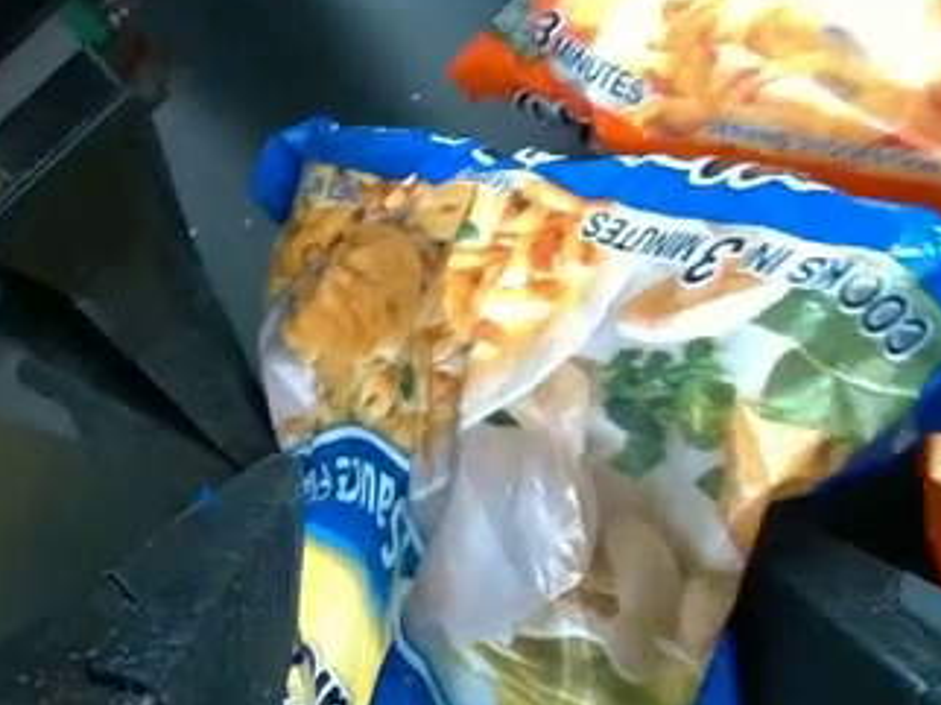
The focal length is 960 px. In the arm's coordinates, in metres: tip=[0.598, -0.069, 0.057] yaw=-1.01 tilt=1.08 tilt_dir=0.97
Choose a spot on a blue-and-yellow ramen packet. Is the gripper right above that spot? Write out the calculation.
Blue-and-yellow ramen packet: at (571, 454)
Where the gripper would land: (493, 507)
Gap right in the picture ≈ 0.016 m
Gap up in the picture ≈ -0.004 m
Picture right, in the arm's axes = (cos(yaw), sin(yaw)) = (cos(-1.01), sin(-1.01)) = (0.532, -0.847)
Picture up, in the arm's axes = (-sin(yaw), cos(yaw)) = (0.847, 0.532)
Move = gap right × picture right + gap up × picture up = 0.016 × (0.532, -0.847) + (-0.004) × (0.847, 0.532) = (0.005, -0.016) m
Target = tip + move = (0.598, -0.069) + (0.005, -0.016) = (0.603, -0.085) m
Distance to move = √(0.005² + (-0.016)²) = 0.017 m
Lined up (within 0.02 m)? 0.017 < 0.02, so yes
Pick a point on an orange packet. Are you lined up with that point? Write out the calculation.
Orange packet: at (936, 86)
Where the gripper would land: (493, 507)
Gap right in the picture ≈ 0.056 m
Gap up in the picture ≈ 0.035 m
Picture right, in the arm's axes = (cos(yaw), sin(yaw)) = (cos(-1.01), sin(-1.01)) = (0.532, -0.847)
Picture up, in the arm's axes = (-sin(yaw), cos(yaw)) = (0.847, 0.532)
Move = gap right × picture right + gap up × picture up = 0.056 × (0.532, -0.847) + 0.035 × (0.847, 0.532) = (0.059, -0.029) m
Target = tip + move = (0.598, -0.069) + (0.059, -0.029) = (0.657, -0.098) m
Distance to move = √(0.059² + (-0.029)²) = 0.066 m
Lined up (within 0.02 m)? 0.066 ≥ 0.02, so no
